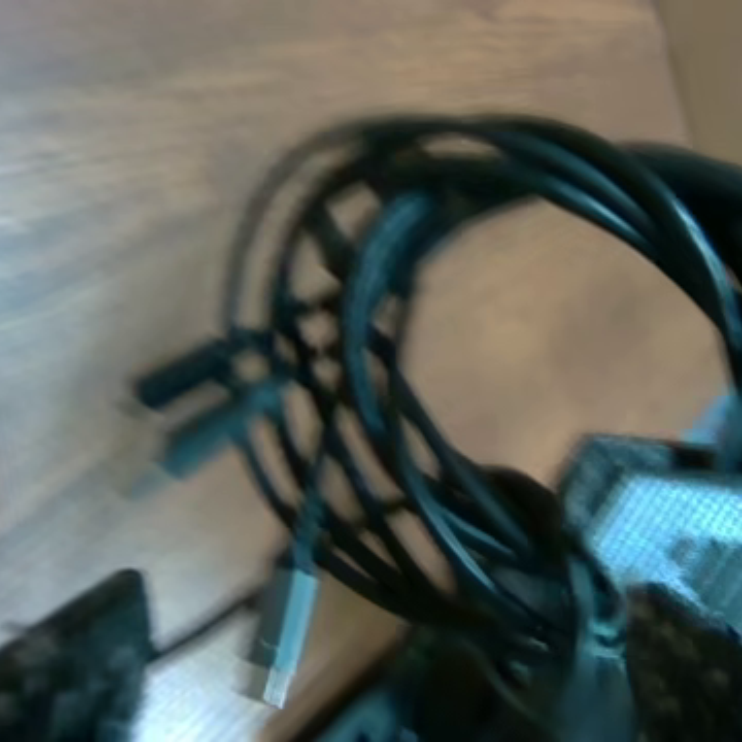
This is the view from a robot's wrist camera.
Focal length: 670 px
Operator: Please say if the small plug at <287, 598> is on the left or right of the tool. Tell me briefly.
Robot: Looks like left.
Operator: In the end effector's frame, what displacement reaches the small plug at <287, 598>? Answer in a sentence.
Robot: The gripper should go 24 millimeters left, 38 millimeters down and 40 millimeters forward.
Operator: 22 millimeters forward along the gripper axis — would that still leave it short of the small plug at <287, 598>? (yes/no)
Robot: yes
